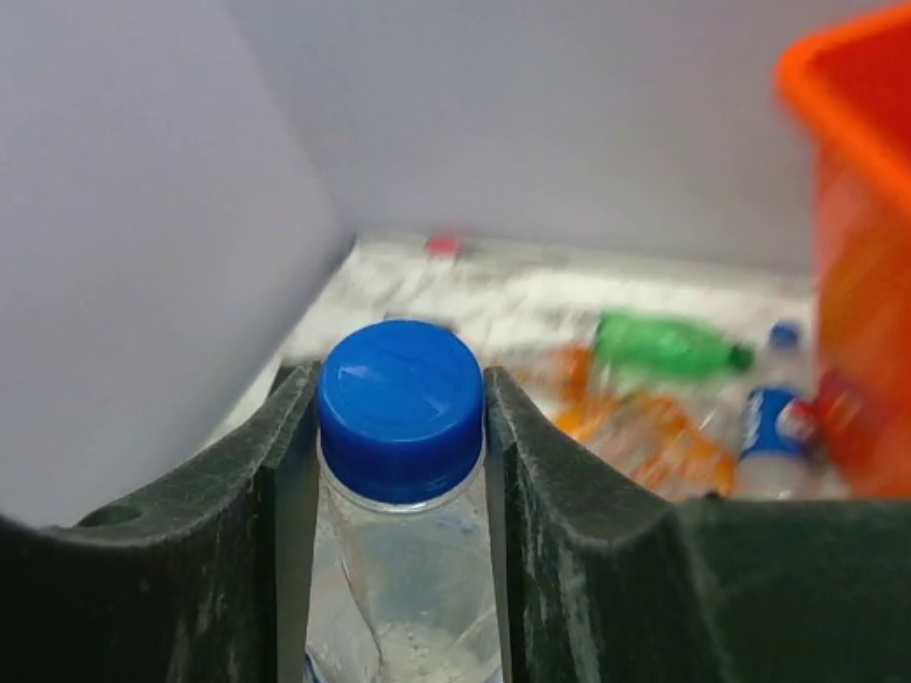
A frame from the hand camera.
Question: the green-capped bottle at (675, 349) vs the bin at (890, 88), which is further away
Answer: green-capped bottle

